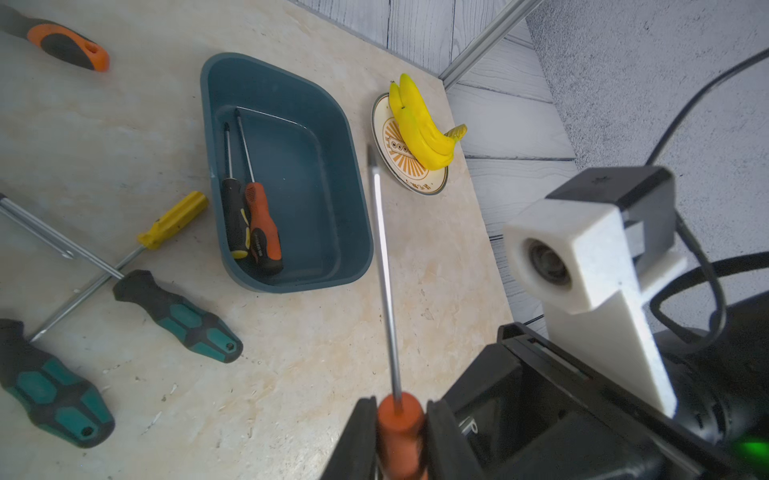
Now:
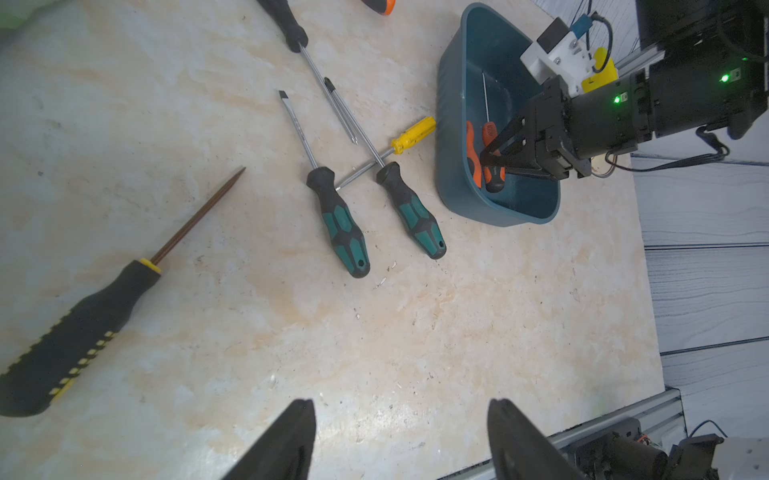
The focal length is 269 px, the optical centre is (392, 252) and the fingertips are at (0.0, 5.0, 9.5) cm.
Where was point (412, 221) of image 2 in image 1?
[180, 334]
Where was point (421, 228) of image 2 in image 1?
[194, 340]
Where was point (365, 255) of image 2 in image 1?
[96, 413]
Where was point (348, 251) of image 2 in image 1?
[58, 427]
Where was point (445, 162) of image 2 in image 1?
[220, 247]
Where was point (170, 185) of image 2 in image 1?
out of view
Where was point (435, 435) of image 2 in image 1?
out of view
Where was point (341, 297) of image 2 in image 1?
[78, 473]
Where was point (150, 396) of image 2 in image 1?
out of view
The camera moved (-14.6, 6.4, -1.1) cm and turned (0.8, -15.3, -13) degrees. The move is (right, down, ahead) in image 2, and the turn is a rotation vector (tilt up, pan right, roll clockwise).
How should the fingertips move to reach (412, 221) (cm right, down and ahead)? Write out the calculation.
Match in image 1: (180, 334)
Lens distortion: small
Corrected for the turn = (180, 334) rotated by (-0.8, 15.3, 13) degrees = (267, 290)
Shift in x = 267 - 412 = -145 px
Pixels from centre = 267 - 392 = -125 px
Depth = (focal length * move right - pixels from centre * move ahead) / shift = (269 * (-14.6) - (-125) * (-1.1)) / (-145) = (-3927.4 - 137.5) / (-145) = -4064.9 / (-145) = 28.0 cm
Right of the camera = (x - centre x) * depth / focal length = (412 - 392) * 28.0 / 269 = 2.1 cm
Down from the camera = (y - centre y) * depth / focal length = (221 - 252) * 28.0 / 269 = -3.2 cm
Offset = (right, down, depth) - fingertips = (2.1, -3.2, 28.0) - (0.0, 5.0, 9.5) = (2.1, -8.2, 18.5) cm
If I closed now, would that point be between the fingertips? no
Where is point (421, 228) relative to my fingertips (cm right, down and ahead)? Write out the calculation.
Match in image 1: (194, 340)
Lens distortion: small
Corrected for the turn = (194, 340) rotated by (-0.8, 15.3, 13) degrees = (275, 298)
Shift in x = 275 - 421 = -146 px
Pixels from centre = 275 - 392 = -117 px
Depth = (focal length * move right - pixels from centre * move ahead) / shift = (269 * (-14.6) - (-117) * (-1.1)) / (-146) = (-3927.4 - 128.7) / (-146) = -4056.1 / (-146) = 27.8 cm
Right of the camera = (x - centre x) * depth / focal length = (421 - 392) * 27.8 / 269 = 3.0 cm
Down from the camera = (y - centre y) * depth / focal length = (228 - 252) * 27.8 / 269 = -2.5 cm
Offset = (right, down, depth) - fingertips = (3.0, -2.5, 27.8) - (0.0, 5.0, 9.5) = (3.0, -7.5, 18.3) cm
If I closed now, would that point be between the fingertips? no
